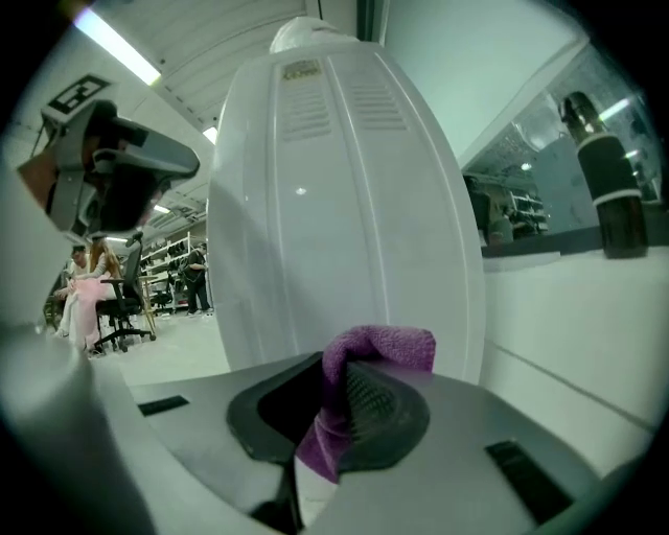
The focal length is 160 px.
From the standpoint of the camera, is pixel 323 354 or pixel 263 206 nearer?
pixel 323 354

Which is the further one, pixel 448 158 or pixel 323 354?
pixel 448 158

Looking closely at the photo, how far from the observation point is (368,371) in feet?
0.24

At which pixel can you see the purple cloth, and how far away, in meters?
(385, 344), 0.084 meters

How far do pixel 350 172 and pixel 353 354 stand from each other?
143 mm

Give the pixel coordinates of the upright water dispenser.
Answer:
[335, 209]

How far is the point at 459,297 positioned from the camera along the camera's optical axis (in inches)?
4.96

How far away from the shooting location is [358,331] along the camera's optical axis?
9.1 centimetres

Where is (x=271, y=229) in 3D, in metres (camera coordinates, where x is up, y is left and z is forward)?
(0.040, 0.056, 0.131)

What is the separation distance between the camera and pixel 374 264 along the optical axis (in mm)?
128

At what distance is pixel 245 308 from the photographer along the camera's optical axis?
13.3 cm

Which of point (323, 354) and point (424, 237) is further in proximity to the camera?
point (424, 237)

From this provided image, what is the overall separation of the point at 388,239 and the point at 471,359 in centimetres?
16.2

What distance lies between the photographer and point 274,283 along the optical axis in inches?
5.19

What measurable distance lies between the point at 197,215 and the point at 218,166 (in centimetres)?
498.0

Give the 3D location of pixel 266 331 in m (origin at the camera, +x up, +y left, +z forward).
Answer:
(-0.052, 0.062, 0.133)

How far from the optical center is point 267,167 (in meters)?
0.13

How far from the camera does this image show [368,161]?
12.5 centimetres

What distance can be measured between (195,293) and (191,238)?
1436mm
